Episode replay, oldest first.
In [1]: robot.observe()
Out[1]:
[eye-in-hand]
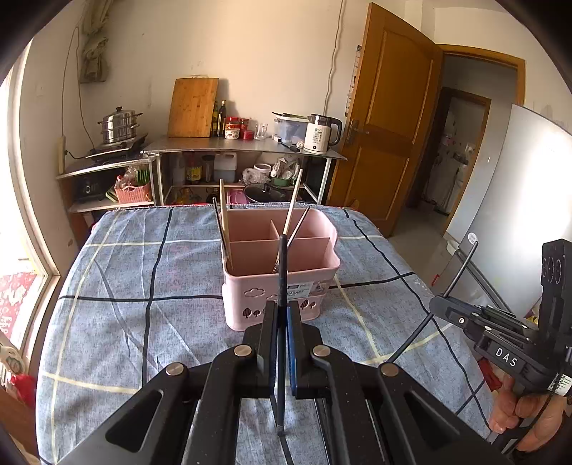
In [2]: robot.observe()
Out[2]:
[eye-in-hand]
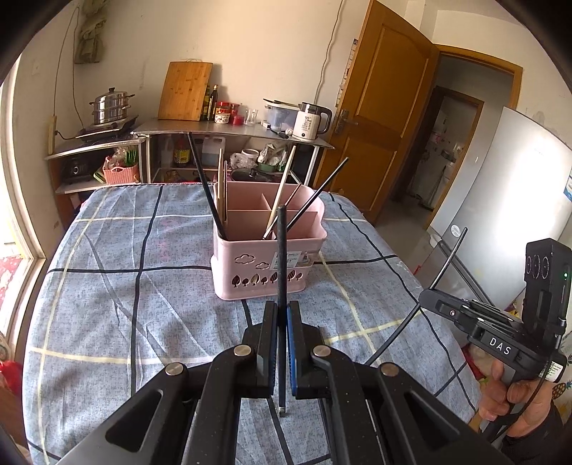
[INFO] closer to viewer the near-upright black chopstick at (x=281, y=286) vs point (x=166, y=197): the near-upright black chopstick at (x=281, y=286)
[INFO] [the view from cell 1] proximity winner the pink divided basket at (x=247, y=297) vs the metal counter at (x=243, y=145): the pink divided basket
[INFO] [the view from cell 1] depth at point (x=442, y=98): 184.9 cm
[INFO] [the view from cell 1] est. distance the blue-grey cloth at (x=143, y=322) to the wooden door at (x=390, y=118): 172.8 cm
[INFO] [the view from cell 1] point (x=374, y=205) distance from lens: 171.6 cm
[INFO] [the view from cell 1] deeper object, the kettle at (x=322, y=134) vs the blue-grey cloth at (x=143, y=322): the kettle
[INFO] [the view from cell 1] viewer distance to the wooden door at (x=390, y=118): 123.1 cm
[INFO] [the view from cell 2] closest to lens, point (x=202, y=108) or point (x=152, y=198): point (x=152, y=198)
